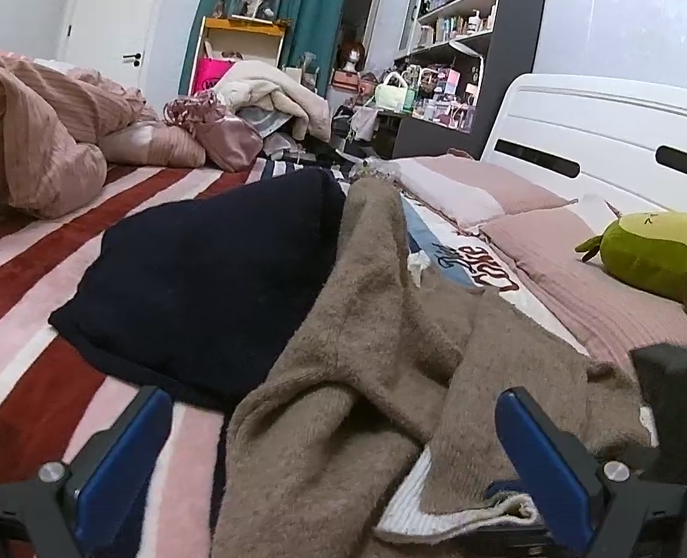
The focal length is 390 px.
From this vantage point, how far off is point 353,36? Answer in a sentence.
It's 271.2 cm away.

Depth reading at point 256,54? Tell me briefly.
Close to 246.3 cm.

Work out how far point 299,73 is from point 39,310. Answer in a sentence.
The distance is about 273.8 cm.

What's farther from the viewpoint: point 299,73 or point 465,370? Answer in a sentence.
Point 299,73 is farther.

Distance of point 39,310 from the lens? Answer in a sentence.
The depth is 29.9 cm.

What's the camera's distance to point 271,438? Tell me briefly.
Depth: 20.7 cm.

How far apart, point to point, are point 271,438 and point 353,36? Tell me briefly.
Around 326.4 cm, point to point.

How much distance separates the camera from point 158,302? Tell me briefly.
30.6 cm, roughly.

